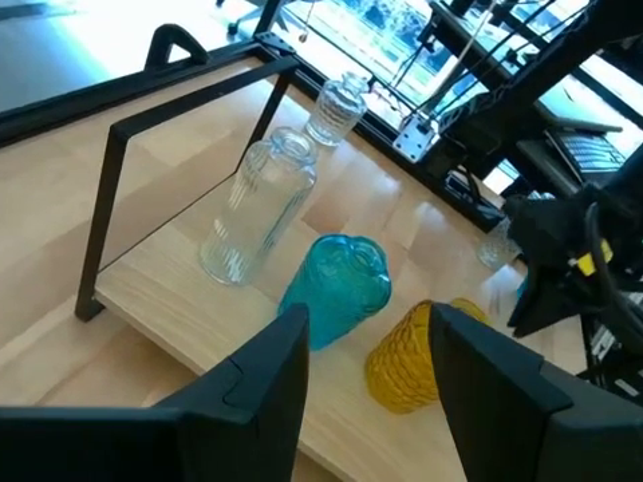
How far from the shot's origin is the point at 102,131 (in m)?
0.456

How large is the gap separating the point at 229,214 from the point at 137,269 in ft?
0.269

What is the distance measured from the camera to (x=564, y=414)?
0.056m

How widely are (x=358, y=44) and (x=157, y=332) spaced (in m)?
3.318

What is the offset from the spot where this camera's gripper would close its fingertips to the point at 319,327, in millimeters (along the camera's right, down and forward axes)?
(-13, 46, 221)

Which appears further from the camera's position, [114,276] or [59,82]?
[59,82]

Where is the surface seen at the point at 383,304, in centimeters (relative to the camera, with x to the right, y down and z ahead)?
(4.5, 4.6, 31.0)

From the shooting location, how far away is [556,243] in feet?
1.082

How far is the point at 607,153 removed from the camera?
1.221 metres

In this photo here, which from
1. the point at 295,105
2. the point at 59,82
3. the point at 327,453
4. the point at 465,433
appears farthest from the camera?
the point at 59,82

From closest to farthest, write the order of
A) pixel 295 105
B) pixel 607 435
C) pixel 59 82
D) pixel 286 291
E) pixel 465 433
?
pixel 607 435, pixel 465 433, pixel 286 291, pixel 295 105, pixel 59 82

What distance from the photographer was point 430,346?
0.104 m

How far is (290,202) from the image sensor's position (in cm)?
30.7

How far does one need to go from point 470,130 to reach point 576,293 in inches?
15.67

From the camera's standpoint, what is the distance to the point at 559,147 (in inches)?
40.27

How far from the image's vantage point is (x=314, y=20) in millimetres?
3239

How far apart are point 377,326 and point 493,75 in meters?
0.891

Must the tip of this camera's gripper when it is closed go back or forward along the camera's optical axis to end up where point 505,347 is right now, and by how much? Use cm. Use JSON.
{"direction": "back", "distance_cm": 3.0}

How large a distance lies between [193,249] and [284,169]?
0.394 feet

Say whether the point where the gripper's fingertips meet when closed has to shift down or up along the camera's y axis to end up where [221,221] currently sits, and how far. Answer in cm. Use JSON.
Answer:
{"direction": "up", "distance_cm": 3.5}

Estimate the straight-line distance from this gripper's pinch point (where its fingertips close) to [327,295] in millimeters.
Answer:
199

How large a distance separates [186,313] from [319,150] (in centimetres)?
39.3

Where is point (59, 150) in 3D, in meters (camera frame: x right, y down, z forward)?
(-0.248, -0.086, 0.413)

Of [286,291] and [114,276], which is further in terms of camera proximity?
[286,291]

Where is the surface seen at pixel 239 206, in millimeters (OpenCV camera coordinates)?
(-59, -24, 313)

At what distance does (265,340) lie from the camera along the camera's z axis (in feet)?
0.270
